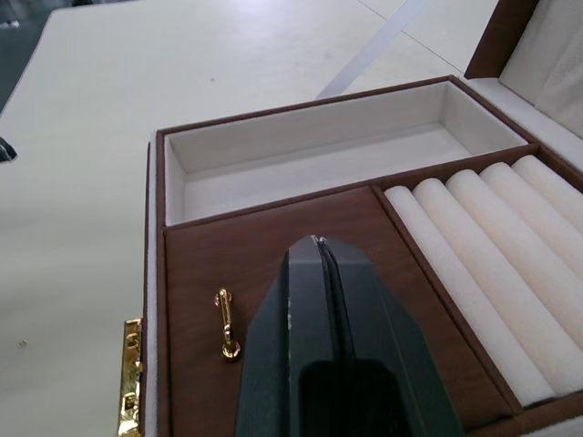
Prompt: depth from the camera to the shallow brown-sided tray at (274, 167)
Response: ~182 mm.

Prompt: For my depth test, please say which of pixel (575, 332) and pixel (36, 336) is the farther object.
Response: Pixel (36, 336).

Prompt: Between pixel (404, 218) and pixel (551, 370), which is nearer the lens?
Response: Pixel (551, 370).

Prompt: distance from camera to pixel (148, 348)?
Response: ~98 mm.

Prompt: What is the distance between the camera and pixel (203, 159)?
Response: ~178 mm.

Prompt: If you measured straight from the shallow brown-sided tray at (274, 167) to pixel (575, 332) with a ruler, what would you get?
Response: ~135 mm.

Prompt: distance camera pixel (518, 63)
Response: ~177 mm.

